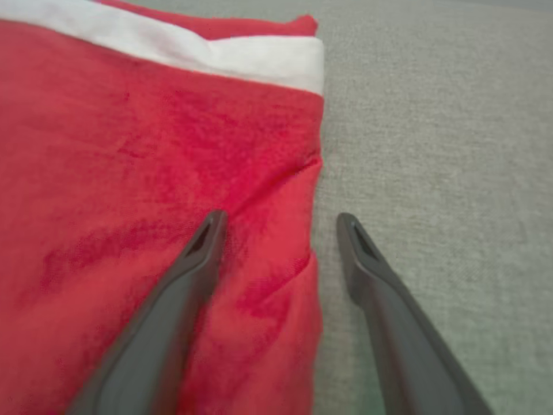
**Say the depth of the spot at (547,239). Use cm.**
About 10 cm from the camera.

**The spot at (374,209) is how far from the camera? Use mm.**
106 mm, roughly.

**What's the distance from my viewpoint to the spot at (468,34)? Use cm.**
The camera is 18 cm from the spot at (468,34).

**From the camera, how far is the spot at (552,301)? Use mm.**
83 mm or so.

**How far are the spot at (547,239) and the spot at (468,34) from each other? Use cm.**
Approximately 15 cm.

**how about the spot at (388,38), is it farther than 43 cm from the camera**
No.

